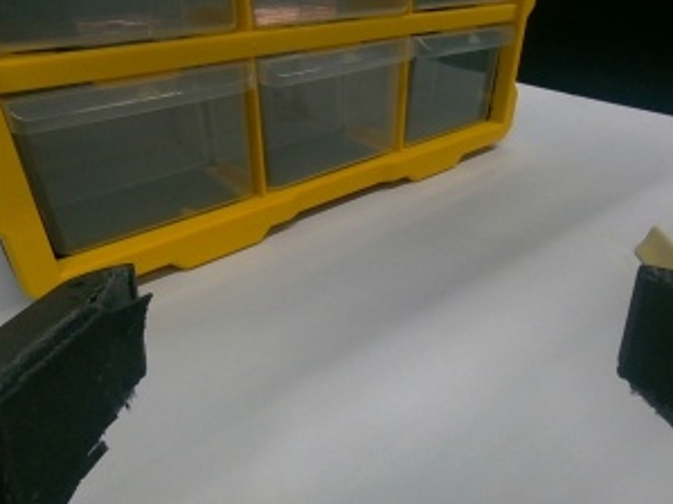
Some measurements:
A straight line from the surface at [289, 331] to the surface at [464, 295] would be 97mm long.
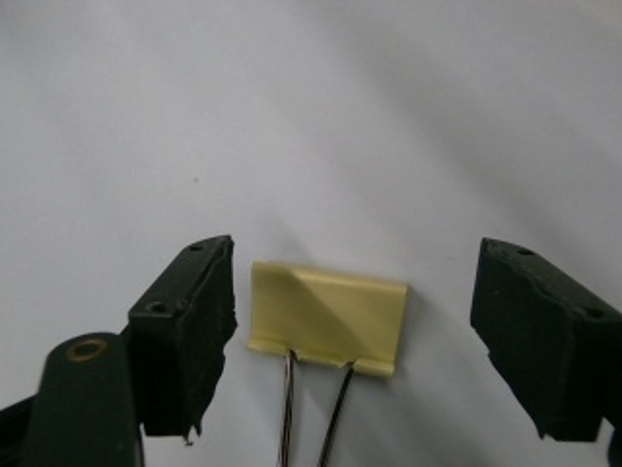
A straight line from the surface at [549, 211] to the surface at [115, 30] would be 183mm long.
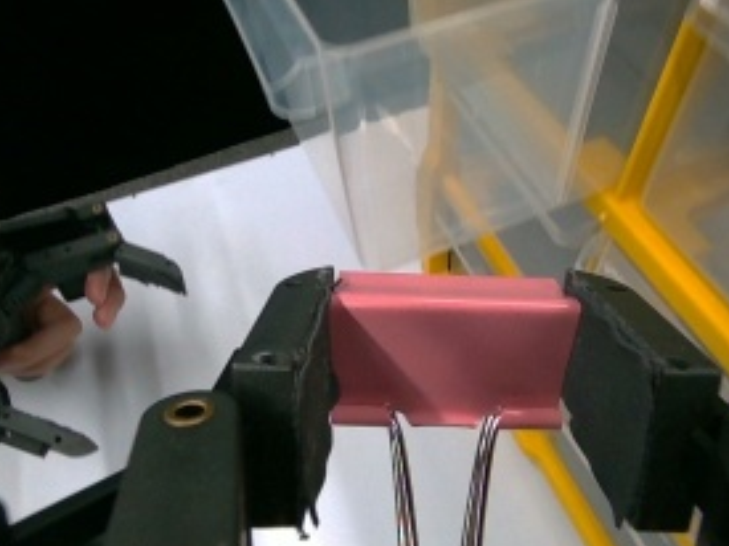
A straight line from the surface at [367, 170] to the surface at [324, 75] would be 34mm long.
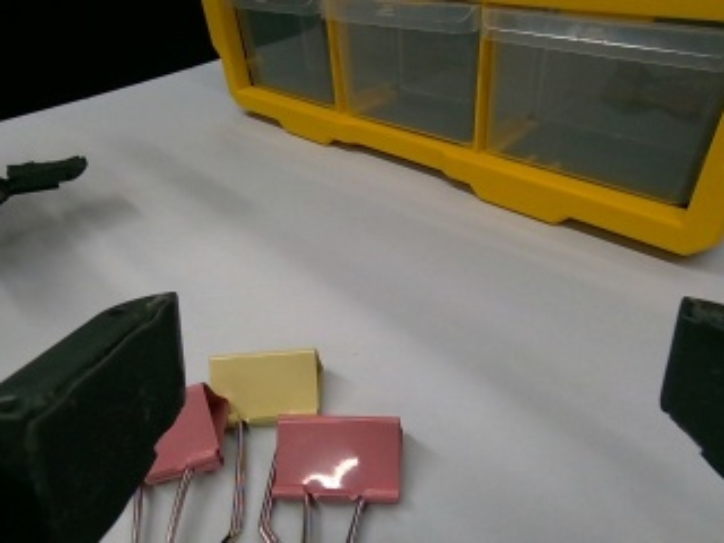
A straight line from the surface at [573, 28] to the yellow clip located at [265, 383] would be 204mm long.
